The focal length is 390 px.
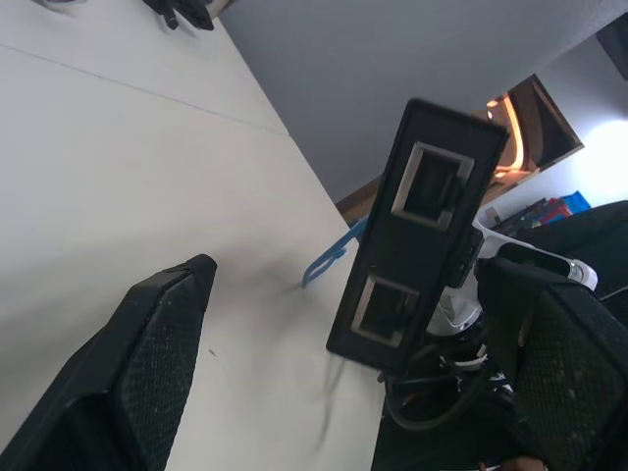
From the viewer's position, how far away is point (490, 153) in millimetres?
106

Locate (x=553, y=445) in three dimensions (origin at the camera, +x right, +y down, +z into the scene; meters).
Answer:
(0.043, 0.038, 0.069)

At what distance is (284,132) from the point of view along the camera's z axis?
625mm

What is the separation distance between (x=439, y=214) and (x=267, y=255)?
0.802 feet

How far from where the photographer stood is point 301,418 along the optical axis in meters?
0.253

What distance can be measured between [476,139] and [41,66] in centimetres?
25.0

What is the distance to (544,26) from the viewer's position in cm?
81.5

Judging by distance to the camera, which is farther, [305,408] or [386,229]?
[305,408]

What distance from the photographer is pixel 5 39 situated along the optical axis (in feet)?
0.698

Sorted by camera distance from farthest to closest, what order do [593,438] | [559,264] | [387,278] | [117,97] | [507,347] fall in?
[117,97] > [559,264] > [387,278] > [507,347] > [593,438]

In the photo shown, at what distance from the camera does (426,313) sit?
0.118 m

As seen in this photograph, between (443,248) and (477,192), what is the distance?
0.73 inches

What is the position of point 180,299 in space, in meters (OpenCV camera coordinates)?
(-0.027, 0.013, 0.079)

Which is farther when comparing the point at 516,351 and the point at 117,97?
the point at 117,97

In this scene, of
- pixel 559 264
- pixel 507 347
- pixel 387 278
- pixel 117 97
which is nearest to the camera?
pixel 507 347

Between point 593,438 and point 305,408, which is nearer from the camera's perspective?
point 593,438

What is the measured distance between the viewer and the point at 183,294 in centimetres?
8.2

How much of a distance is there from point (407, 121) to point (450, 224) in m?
0.032

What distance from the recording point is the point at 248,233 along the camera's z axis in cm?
33.8

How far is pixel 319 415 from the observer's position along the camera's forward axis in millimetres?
272

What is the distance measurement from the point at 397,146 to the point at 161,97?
0.945 feet

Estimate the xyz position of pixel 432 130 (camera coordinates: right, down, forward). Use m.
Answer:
(0.033, -0.030, 0.108)

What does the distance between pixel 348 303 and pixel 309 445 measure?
0.552 ft
